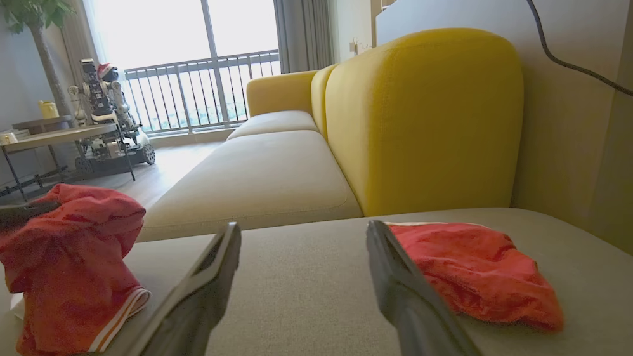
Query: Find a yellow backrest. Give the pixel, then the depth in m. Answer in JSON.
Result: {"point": [425, 122], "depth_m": 0.6}
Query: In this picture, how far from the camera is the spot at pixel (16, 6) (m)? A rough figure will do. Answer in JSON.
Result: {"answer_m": 2.6}
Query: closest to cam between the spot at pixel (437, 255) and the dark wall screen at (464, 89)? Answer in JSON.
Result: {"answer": null}
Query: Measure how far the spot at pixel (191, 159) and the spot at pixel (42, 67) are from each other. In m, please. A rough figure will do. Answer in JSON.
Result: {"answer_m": 1.8}
